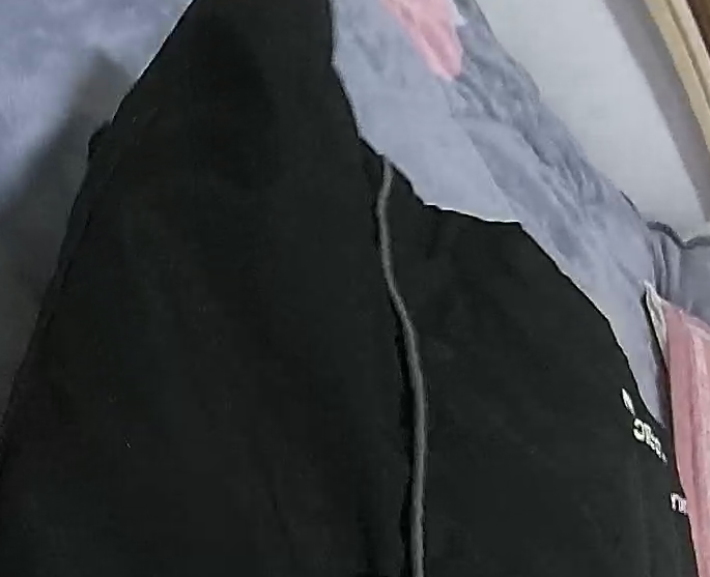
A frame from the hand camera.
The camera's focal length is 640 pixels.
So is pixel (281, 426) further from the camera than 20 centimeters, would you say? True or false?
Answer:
false
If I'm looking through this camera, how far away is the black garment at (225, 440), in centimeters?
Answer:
10.3 centimeters
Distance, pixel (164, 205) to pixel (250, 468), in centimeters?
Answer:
5.7 centimeters
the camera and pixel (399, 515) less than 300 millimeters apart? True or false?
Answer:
true
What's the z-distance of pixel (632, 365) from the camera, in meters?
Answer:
0.781 meters
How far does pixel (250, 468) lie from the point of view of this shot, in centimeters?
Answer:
10.3 centimeters
